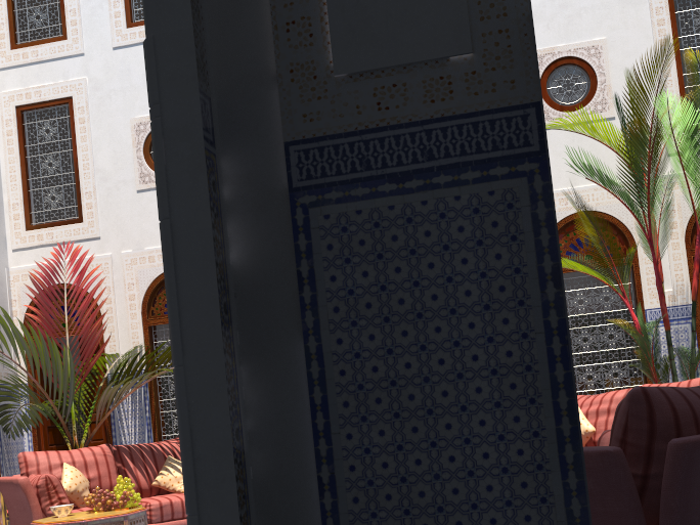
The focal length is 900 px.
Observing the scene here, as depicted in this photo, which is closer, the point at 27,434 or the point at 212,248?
the point at 212,248

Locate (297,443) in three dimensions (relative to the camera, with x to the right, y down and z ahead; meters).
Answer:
(-0.10, 0.33, 1.63)

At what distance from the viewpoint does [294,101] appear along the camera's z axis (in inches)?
67.5

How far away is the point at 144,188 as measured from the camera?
6.87 meters

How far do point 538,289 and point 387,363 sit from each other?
30cm

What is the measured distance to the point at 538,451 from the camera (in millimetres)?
1522

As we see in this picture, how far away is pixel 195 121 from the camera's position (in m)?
1.44

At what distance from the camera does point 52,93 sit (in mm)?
7144

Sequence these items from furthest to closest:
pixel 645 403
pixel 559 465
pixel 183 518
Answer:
pixel 183 518
pixel 645 403
pixel 559 465

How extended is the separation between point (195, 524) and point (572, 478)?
25.2 inches

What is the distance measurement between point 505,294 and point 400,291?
0.61 feet

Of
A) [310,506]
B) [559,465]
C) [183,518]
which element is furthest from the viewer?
[183,518]

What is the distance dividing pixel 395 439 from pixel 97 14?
6.31 m

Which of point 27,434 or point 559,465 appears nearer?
point 559,465

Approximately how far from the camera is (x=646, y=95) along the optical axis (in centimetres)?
541

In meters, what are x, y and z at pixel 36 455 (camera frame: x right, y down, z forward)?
(-1.84, 1.14, 5.28)

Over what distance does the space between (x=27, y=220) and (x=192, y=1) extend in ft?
18.8

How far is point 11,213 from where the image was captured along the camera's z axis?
7080 millimetres

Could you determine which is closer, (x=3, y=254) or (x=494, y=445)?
(x=494, y=445)

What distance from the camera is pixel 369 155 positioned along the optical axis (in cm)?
167

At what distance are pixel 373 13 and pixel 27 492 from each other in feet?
12.8

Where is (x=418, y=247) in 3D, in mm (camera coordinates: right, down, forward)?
(123, -27, 1623)

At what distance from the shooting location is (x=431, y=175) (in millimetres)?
1636
